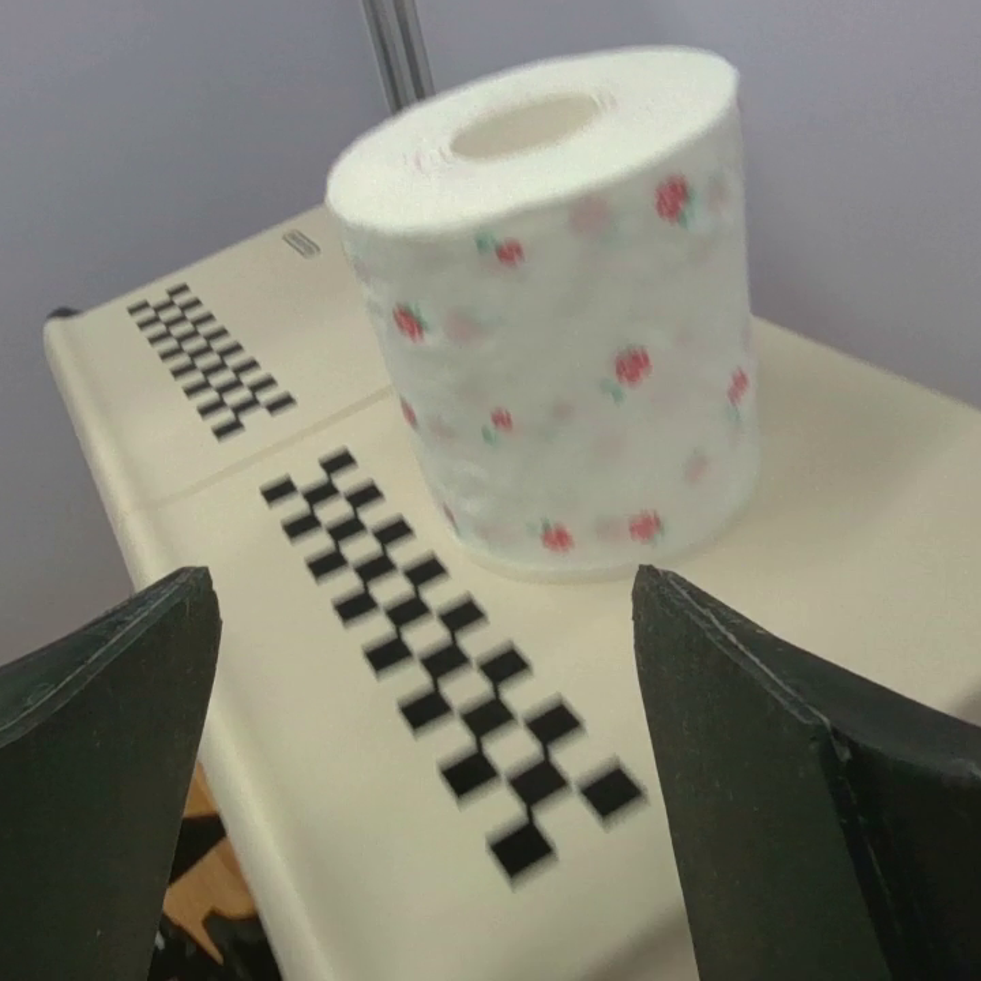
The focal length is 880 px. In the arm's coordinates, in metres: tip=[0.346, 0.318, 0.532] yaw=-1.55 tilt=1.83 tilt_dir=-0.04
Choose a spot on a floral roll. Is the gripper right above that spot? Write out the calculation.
Floral roll: at (568, 327)
Spot straight below the gripper: (506, 851)
Offset right in the image: about 0.036 m
Offset up in the image: about 0.082 m
Image right, in the arm's axes = (cos(yaw), sin(yaw)) = (cos(-1.55), sin(-1.55)) = (0.021, -1.000)
Image up, in the arm's axes = (-sin(yaw), cos(yaw)) = (1.000, 0.021)
Move = offset right * image right + offset up * image up = 0.036 * (0.021, -1.000) + 0.082 * (1.000, 0.021) = (0.083, -0.034) m
Goal = tip + move = (0.346, 0.318) + (0.083, -0.034) = (0.429, 0.284) m
Distance to move = sqrt(0.083^2 + (-0.034)^2) = 0.090 m
Lined up (within 0.02 m)? 0.090 >= 0.02, so no
